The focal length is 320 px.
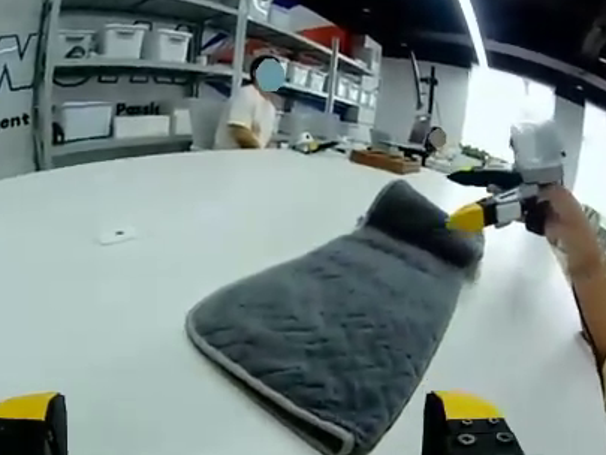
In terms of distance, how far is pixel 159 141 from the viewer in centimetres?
222.3

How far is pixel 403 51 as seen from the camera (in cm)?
558.1

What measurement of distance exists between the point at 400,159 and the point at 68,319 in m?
1.470

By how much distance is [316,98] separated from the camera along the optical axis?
418.9 centimetres

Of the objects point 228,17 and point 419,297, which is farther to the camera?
point 228,17

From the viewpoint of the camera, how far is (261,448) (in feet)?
0.449

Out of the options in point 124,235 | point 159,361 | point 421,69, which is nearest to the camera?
point 159,361

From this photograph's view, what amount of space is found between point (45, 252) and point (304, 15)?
489.4 centimetres

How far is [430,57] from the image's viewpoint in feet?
18.100

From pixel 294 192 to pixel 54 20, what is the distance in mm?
1844

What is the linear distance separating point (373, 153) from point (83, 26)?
7.787 feet

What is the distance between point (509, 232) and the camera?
28.53 inches

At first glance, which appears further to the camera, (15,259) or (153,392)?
(15,259)

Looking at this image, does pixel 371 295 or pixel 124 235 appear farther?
pixel 124 235

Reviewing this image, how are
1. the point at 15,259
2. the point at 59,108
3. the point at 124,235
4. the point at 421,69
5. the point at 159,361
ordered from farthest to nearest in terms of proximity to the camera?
the point at 421,69 > the point at 59,108 > the point at 124,235 > the point at 15,259 > the point at 159,361

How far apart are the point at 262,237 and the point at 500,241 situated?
0.550 metres

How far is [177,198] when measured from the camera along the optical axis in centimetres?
52.6

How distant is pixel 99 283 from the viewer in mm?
246

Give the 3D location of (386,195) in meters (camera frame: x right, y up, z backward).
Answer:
(0.129, 0.050, -0.471)

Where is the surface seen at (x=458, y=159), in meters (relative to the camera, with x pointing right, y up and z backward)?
(1.874, 0.825, -3.398)

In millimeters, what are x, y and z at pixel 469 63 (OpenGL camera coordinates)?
(3496, 3302, -5148)

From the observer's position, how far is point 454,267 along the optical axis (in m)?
0.408

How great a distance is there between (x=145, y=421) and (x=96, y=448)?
0.111ft
